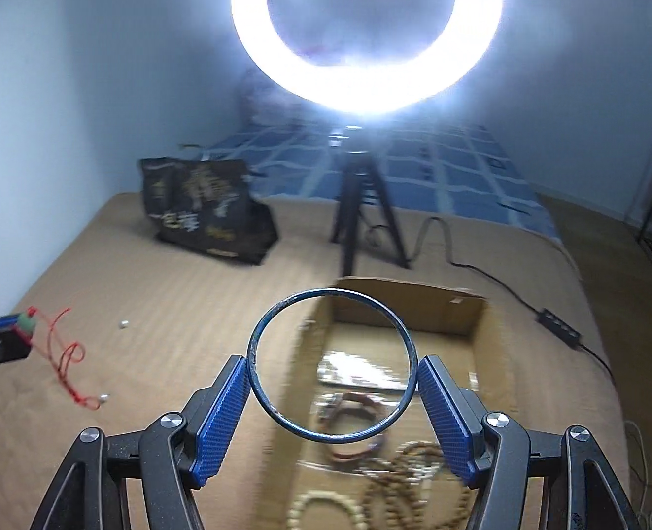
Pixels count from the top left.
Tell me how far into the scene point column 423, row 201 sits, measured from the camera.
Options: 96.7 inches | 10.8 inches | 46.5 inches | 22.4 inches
22.4 inches

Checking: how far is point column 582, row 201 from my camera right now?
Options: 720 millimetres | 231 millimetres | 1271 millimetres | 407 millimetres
1271 millimetres

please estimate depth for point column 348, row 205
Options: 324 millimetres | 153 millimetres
324 millimetres

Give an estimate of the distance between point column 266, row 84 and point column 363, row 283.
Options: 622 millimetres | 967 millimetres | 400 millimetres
967 millimetres

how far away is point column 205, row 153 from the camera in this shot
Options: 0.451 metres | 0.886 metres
0.886 metres

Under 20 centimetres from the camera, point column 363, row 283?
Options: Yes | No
No

